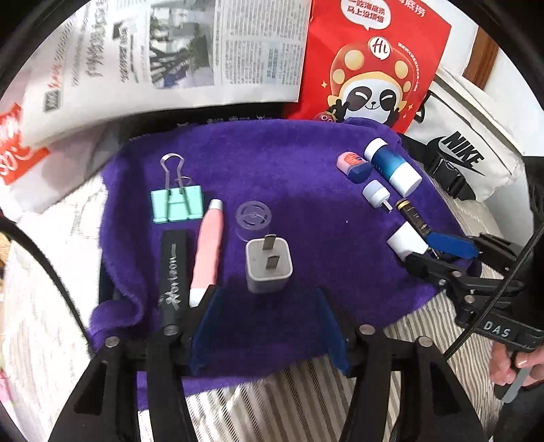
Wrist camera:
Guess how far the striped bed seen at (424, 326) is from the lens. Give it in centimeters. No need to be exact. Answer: 14
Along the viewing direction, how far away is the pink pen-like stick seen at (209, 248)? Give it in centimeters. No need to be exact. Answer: 14
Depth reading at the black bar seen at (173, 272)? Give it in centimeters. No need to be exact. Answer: 13
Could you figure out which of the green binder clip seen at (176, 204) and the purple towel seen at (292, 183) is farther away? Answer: purple towel
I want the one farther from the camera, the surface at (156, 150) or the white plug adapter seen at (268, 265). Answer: surface at (156, 150)
